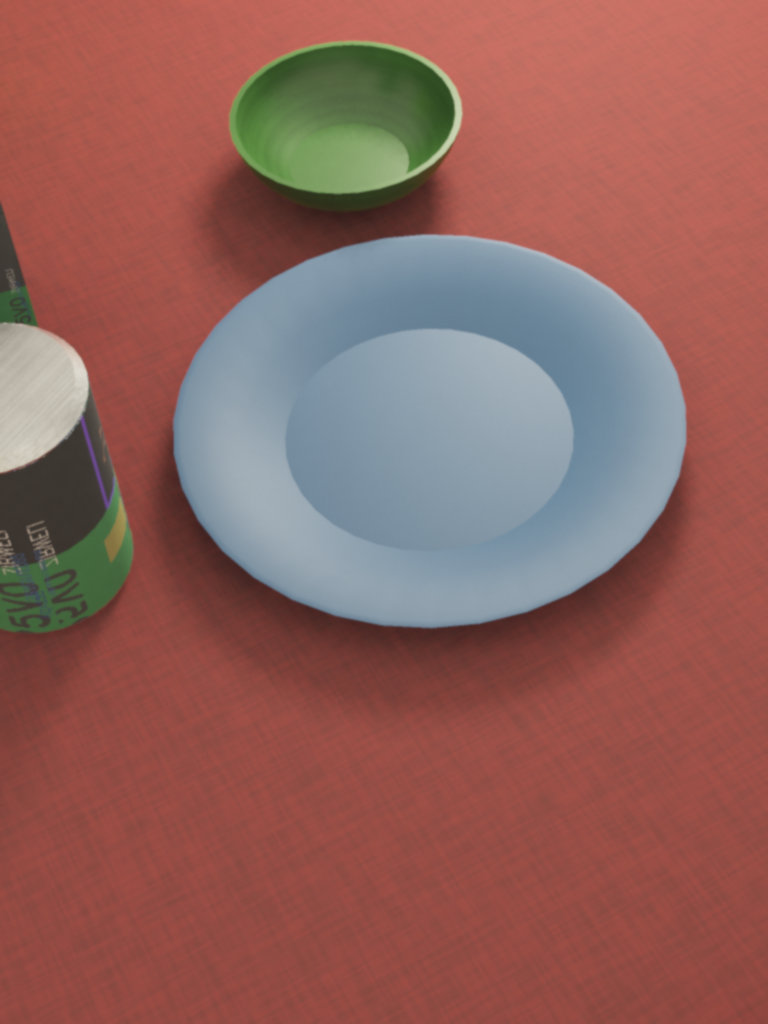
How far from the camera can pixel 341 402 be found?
73.4 centimetres

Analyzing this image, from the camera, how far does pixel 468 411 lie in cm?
72.7

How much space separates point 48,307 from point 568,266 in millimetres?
244

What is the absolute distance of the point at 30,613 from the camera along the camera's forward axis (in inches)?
25.78

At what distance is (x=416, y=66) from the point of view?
32.67 inches

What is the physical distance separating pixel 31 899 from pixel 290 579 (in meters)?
0.16

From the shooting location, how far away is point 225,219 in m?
0.81

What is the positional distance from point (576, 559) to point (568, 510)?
0.03 metres

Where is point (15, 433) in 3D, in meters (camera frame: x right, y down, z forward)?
(-0.131, -0.028, 0.591)

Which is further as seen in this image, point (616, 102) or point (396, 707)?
point (616, 102)

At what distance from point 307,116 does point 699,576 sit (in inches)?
12.95

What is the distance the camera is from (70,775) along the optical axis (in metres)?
0.63

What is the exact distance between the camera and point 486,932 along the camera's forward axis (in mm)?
587

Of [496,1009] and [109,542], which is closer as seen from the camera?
[496,1009]

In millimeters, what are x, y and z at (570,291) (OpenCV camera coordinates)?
(84, -100, 753)

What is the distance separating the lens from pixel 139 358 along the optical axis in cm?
76.0

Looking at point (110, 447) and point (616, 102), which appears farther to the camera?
point (616, 102)
